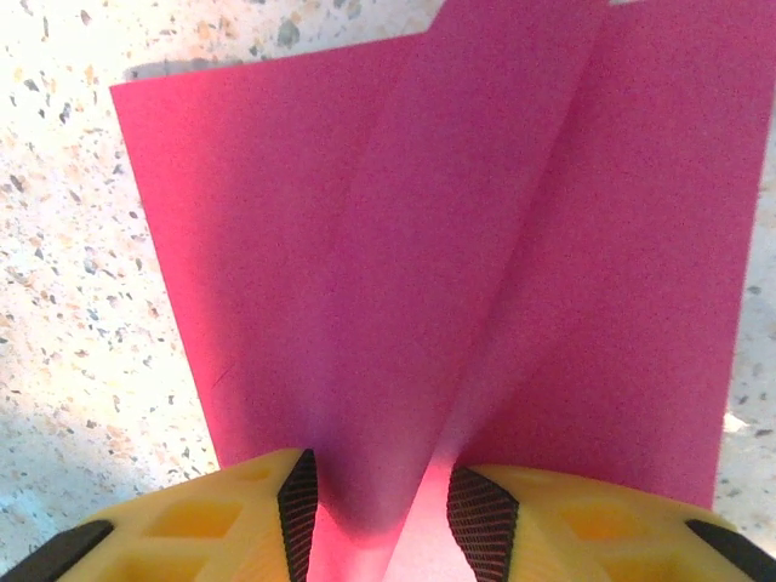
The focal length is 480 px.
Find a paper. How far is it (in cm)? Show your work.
Location: (467, 247)
Endpoints: (189, 359), (751, 213)
Span in pixels = sqrt((751 - 189)**2 + (359 - 213)**2) = 581 px
Physical span ~ 9.8 cm
Distance = focal length * physical span / span in pixels = 480 * 9.8 / 581 = 8.1 cm
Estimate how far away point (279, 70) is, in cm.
7.1
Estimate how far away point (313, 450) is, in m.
0.095
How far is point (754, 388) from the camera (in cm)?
6.7
